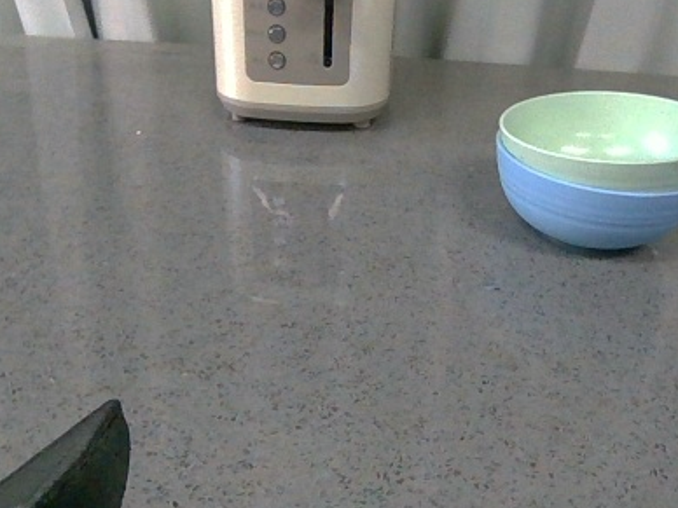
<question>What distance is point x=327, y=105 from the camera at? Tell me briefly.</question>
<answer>Point x=327, y=105 lies at roughly 57.5 centimetres from the camera.</answer>
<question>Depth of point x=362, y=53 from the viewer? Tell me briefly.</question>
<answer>From the lens, point x=362, y=53 is about 55.4 centimetres away.</answer>
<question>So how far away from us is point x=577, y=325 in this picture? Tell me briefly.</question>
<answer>Point x=577, y=325 has a depth from the camera of 36.6 centimetres.</answer>
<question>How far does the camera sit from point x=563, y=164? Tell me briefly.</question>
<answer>From where the picture was taken, point x=563, y=164 is about 39.4 centimetres away.</answer>
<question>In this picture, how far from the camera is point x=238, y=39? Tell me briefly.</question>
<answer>Point x=238, y=39 has a depth from the camera of 55.2 centimetres.</answer>
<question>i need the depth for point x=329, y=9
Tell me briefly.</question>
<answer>Relative to the camera, point x=329, y=9 sits at a depth of 53.5 centimetres.</answer>
